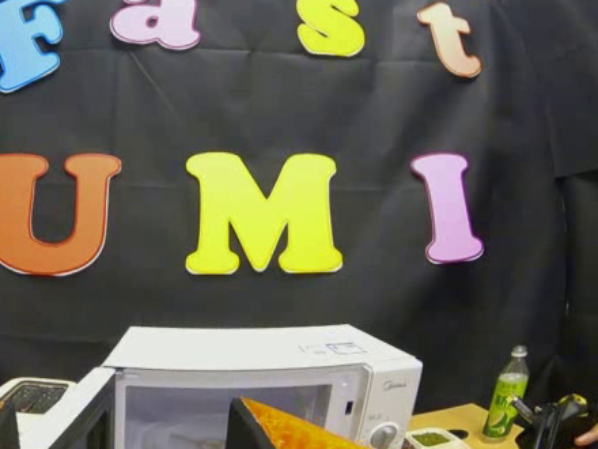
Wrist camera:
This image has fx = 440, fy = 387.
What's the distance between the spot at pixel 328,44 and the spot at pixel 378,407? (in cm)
That's roughly 91.3 centimetres.

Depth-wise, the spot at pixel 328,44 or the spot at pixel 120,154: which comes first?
Closer: the spot at pixel 120,154

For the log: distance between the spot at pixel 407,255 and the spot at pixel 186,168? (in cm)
I get 52.8 centimetres.

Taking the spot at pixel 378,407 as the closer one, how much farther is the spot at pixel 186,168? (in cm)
39.7 centimetres more distance.

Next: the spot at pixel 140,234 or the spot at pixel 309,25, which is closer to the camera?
That's the spot at pixel 140,234.

